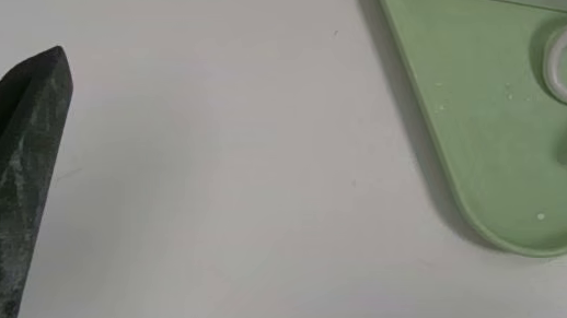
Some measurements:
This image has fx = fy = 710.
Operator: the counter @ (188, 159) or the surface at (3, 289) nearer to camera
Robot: Pretty sure it's the surface at (3, 289).
